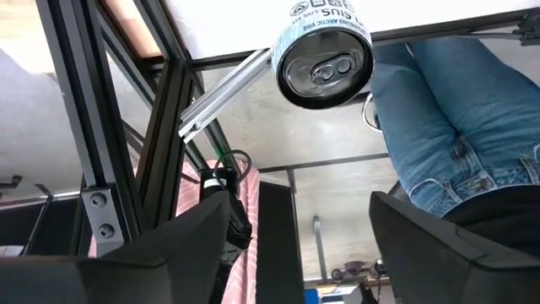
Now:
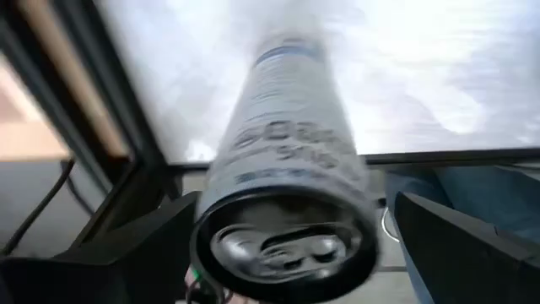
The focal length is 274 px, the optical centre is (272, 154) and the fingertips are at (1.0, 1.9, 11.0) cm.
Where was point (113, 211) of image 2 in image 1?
[168, 100]
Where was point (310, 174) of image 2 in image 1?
[340, 21]
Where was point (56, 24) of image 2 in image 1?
out of view
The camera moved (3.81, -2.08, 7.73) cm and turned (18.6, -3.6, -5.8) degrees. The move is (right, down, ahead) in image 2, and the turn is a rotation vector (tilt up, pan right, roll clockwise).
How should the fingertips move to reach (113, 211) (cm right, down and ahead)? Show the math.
In image 1: (168, 100)
Lens distortion: small
Without the rotation = (168, 100) rotated by (-18.6, 3.6, 5.8) degrees = (190, 181)
Parallax in x = 190 - 113 = 77 px
Pixels from centre = 190 - 272 = -82 px
Depth = (focal length * move right - pixels from centre * move ahead) / parallax = (274 * 3.81 - (-82) * 7.73) / 77 = (1043.94 - (-633.86)) / 77 = 1677.8 / 77 = 21.8 cm
Right of the camera = (x - centre x) * depth / focal length = (113 - 272) * 21.8 / 274 = -12.7 cm
Down from the camera = (y - centre y) * depth / focal length = (211 - 154) * 21.8 / 274 = 4.5 cm
Offset = (right, down, depth) - fingertips = (-12.7, 4.5, 21.8) - (1.0, 1.9, 11.0) = (-13.7, 2.6, 10.8) cm
Is that point where the fingertips would close? no
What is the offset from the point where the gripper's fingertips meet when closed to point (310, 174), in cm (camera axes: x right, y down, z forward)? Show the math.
In image 1: (340, 21)
Lens distortion: small
Without the rotation = (340, 21) rotated by (-18.6, 3.6, 5.8) degrees = (360, 125)
Parallax in x = 360 - 310 = 50 px
Pixels from centre = 360 - 272 = 88 px
Depth = (focal length * move right - pixels from centre * move ahead) / parallax = (274 * 3.81 - 88 * 7.73) / 50 = (1043.94 - 680.24) / 50 = 363.7 / 50 = 7.3 cm
Right of the camera = (x - centre x) * depth / focal length = (310 - 272) * 7.3 / 274 = 1.0 cm
Down from the camera = (y - centre y) * depth / focal length = (174 - 154) * 7.3 / 274 = 0.5 cm
Offset = (right, down, depth) - fingertips = (1.0, 0.5, 7.3) - (1.0, 1.9, 11.0) = (0.0, -1.4, -3.7) cm
Is that point where the fingertips would close? no
